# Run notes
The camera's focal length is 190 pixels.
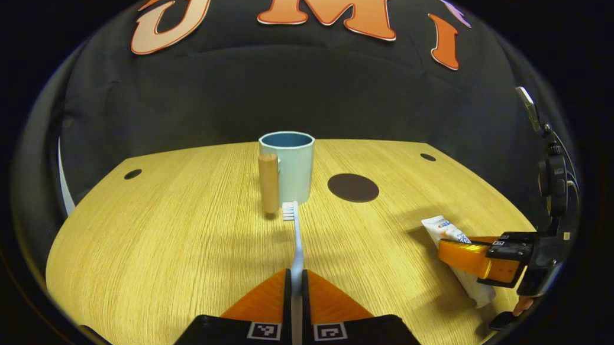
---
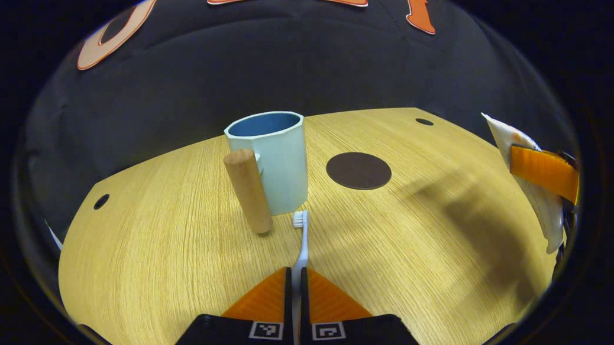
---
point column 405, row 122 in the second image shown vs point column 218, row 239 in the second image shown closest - Point column 218, row 239 in the second image shown
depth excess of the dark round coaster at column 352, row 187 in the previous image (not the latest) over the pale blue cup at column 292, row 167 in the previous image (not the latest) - 9.7 cm
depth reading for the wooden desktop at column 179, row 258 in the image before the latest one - 17.6 cm
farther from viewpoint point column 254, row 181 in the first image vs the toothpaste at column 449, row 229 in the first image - Point column 254, row 181 in the first image
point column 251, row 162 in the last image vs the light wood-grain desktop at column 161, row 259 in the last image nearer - Point column 251, row 162 in the last image
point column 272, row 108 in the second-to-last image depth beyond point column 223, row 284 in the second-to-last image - 34.0 cm
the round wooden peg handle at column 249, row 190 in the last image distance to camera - 14.8 cm
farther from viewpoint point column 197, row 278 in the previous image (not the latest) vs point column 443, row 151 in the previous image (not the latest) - Point column 443, row 151 in the previous image (not the latest)
